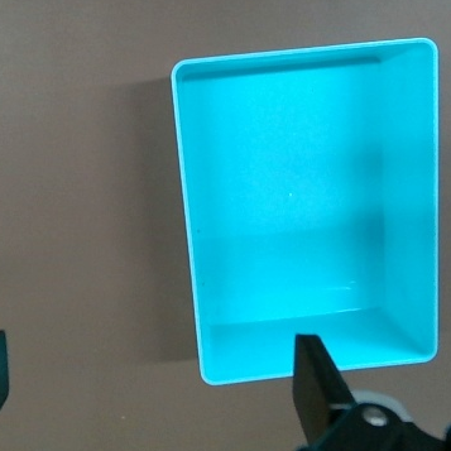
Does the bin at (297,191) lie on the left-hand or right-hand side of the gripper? right
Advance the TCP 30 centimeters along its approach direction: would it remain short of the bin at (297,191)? yes
